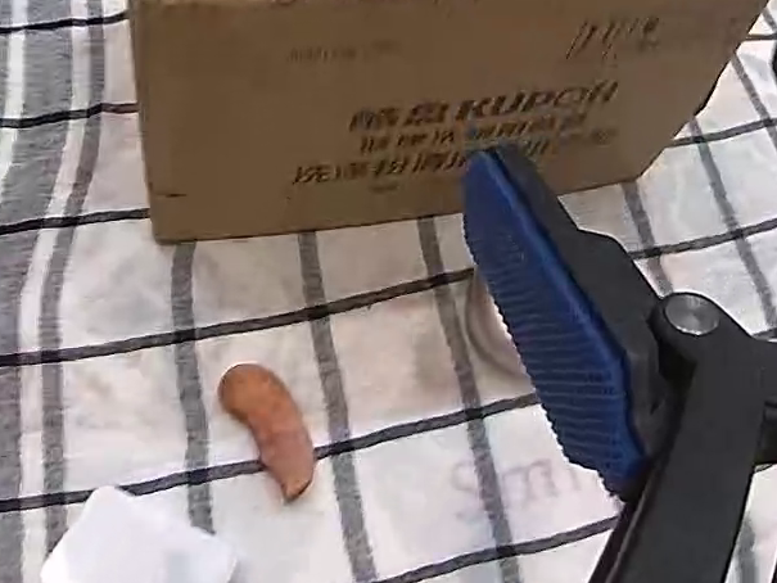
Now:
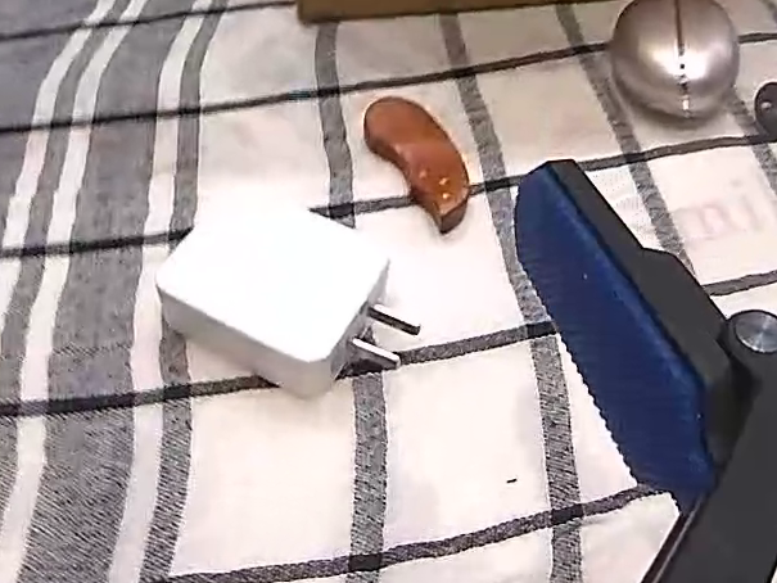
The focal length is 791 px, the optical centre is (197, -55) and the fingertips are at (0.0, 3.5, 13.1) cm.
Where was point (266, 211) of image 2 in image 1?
[129, 490]
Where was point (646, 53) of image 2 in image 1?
[496, 323]
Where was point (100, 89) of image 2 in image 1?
out of view
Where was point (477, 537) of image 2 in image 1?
out of view
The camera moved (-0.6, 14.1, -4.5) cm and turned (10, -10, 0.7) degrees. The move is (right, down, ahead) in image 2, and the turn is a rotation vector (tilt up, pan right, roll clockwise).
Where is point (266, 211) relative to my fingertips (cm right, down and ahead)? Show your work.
Match in image 1: (129, 490)
Lens distortion: too large to triangulate
Depth ~ 21.6 cm
Right of the camera ~ 2.0 cm
Down from the camera ~ 7.6 cm
From the fingertips = (right, down, depth) - fingertips = (2.0, 7.6, 21.6) - (0.0, 3.5, 13.1) = (2.0, 4.1, 8.5) cm
If I closed now, would that point be between the fingertips? no
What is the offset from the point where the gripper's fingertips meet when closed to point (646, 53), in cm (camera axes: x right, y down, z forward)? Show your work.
Match in image 1: (496, 323)
Lens distortion: too large to triangulate
Depth ~ 24.8 cm
Right of the camera ~ 16.0 cm
Down from the camera ~ 3.8 cm
From the fingertips = (right, down, depth) - fingertips = (16.0, 3.8, 24.8) - (0.0, 3.5, 13.1) = (16.0, 0.3, 11.7) cm
If I closed now, would that point be between the fingertips? no
